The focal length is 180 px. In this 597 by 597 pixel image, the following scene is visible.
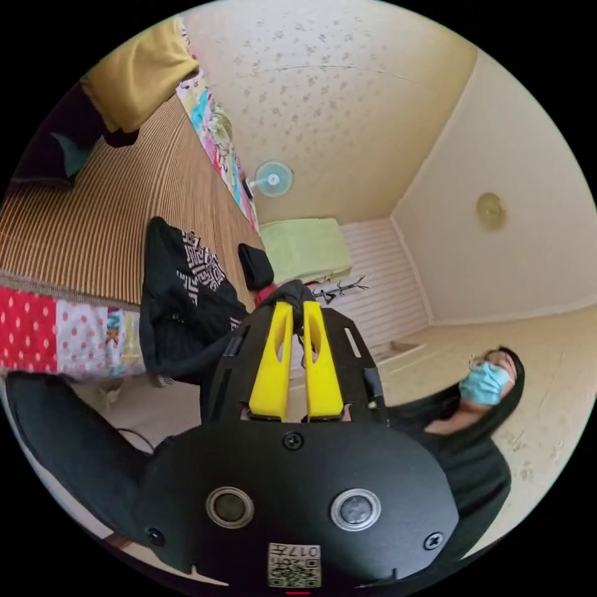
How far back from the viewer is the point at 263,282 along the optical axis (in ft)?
3.461

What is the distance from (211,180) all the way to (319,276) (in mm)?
2028

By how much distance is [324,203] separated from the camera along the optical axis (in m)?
2.404

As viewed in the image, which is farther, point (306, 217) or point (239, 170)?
point (306, 217)

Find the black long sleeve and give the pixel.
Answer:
(180, 311)

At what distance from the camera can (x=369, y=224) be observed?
117.61 inches

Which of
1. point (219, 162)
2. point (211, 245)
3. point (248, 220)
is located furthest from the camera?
point (248, 220)

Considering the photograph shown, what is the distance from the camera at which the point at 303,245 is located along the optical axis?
2.511 metres

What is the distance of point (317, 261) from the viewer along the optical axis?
250.9cm

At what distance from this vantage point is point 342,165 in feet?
5.793

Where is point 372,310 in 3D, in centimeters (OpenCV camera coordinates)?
(115.3, 9.4, 273.8)

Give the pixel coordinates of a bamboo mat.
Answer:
(93, 211)

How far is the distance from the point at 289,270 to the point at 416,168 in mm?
2556

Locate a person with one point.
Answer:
[485, 398]

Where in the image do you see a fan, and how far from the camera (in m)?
[272, 179], 1.493 m

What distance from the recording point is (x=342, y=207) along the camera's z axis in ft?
8.397

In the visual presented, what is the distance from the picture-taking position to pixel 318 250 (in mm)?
2532

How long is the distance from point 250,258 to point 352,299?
2.136 metres

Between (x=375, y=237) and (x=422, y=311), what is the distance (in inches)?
62.43

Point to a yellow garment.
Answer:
(137,74)

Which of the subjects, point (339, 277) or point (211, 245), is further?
point (339, 277)

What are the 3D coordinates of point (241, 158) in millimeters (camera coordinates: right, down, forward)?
(-617, -1493, 1378)
